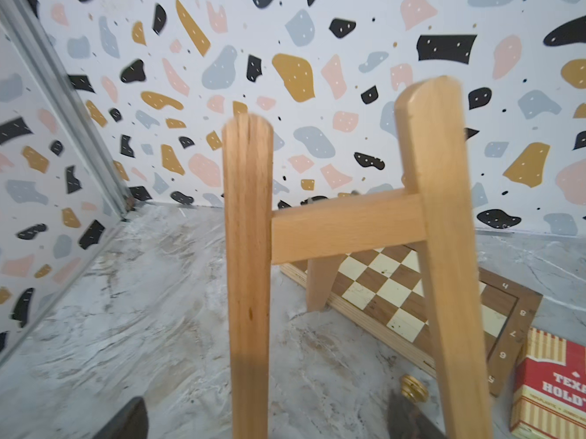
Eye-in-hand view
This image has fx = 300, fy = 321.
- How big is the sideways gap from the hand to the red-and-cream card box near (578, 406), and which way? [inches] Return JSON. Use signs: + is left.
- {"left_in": -9.2}
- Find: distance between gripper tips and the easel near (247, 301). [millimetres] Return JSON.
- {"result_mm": 42}
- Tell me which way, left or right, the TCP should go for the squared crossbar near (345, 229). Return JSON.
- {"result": "right"}
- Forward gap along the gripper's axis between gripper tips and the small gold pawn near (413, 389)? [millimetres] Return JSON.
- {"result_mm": 111}
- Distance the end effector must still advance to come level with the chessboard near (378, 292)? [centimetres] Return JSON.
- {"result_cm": 19.1}
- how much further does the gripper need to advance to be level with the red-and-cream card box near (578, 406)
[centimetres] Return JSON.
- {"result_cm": 8.8}
